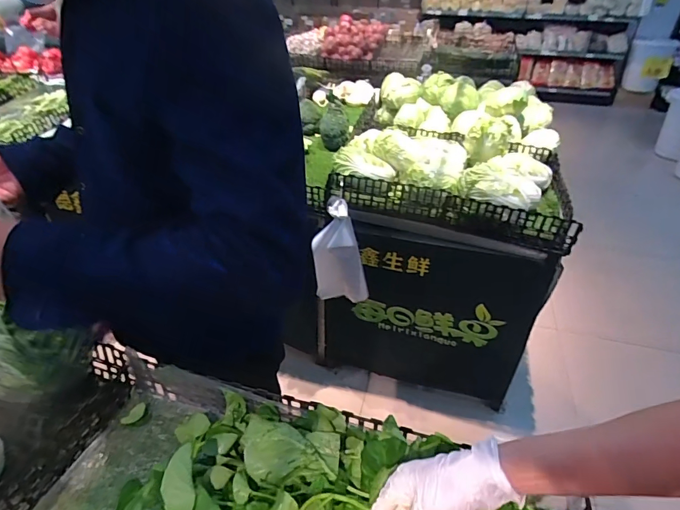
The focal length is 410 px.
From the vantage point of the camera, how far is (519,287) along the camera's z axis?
1223mm

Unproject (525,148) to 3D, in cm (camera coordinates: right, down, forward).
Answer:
(60.2, -34.6, 134.0)

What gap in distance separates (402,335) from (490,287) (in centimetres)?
37.2

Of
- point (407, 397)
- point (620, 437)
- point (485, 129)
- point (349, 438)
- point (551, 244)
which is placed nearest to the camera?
point (620, 437)

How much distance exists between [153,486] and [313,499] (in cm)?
18.5

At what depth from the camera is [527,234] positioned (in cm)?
110.4

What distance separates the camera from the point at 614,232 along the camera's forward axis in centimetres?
222.2

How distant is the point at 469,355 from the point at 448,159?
67.0cm

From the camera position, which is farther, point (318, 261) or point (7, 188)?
point (318, 261)

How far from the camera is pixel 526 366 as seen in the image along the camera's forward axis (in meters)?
1.695

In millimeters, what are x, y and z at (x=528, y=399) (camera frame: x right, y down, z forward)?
(725, 556, 1583)

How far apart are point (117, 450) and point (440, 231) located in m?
0.911

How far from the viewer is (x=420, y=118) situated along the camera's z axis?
147.0 centimetres

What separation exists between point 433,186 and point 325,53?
156.6cm

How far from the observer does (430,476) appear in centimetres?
36.7

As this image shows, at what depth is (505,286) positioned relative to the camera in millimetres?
1233

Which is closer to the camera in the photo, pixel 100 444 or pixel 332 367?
pixel 100 444

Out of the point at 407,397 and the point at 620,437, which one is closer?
the point at 620,437

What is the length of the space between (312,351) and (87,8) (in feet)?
4.476

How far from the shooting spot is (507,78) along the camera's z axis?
2.488m

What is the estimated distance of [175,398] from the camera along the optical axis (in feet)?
2.329

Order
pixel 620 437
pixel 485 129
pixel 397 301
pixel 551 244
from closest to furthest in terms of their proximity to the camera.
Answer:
1. pixel 620 437
2. pixel 551 244
3. pixel 485 129
4. pixel 397 301

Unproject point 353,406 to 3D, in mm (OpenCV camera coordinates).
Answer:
(54, 579, 1579)
